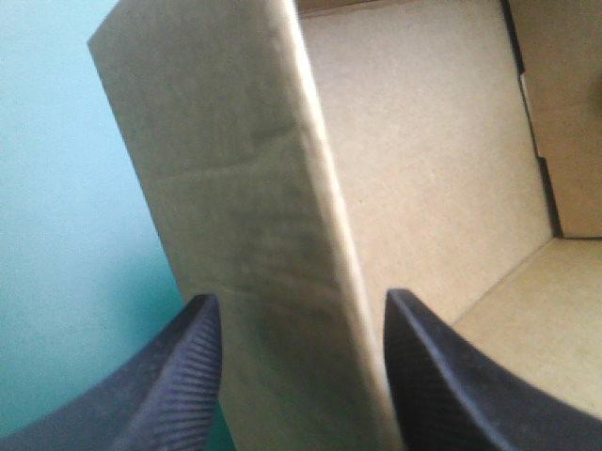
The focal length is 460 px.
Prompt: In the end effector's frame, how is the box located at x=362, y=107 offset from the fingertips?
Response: 3.1 centimeters right; 3.6 centimeters up; 12.3 centimeters forward

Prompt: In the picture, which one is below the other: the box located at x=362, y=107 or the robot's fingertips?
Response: the robot's fingertips

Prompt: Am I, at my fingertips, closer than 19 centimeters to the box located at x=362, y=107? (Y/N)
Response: Y

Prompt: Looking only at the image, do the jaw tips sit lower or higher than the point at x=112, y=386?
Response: higher

